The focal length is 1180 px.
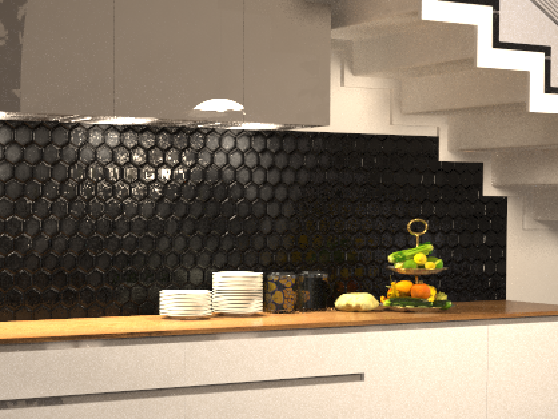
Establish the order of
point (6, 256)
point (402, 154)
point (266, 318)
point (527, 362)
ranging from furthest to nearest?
point (402, 154) > point (527, 362) > point (266, 318) > point (6, 256)

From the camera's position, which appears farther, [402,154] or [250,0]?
[402,154]

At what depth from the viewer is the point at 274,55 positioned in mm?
5048

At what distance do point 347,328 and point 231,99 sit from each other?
3.51 feet

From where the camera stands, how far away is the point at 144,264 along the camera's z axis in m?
5.09

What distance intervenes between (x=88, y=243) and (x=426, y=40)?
67.5 inches

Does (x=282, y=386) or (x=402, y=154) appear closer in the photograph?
(x=282, y=386)

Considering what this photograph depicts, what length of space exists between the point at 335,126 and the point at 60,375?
6.76 feet

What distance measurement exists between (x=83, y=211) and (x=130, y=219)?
224 millimetres

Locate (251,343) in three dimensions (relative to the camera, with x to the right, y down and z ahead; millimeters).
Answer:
(-110, 531, 4688)

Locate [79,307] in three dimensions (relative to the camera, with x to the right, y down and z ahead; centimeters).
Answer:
(-84, 41, 491)

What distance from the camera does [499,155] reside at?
6159 mm

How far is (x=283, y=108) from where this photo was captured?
5.08 m

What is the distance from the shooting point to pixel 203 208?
5.25 metres

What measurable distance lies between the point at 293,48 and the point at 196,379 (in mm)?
1498

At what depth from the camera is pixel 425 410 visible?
519 centimetres

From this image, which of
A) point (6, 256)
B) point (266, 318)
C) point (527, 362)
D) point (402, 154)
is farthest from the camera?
point (402, 154)

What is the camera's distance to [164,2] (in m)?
4.75

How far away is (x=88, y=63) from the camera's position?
4.56 m

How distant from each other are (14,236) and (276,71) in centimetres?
131

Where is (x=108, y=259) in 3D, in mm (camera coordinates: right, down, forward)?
(-723, 213, 4986)

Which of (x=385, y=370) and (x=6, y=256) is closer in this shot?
(x=6, y=256)

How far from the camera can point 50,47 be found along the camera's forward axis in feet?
14.7
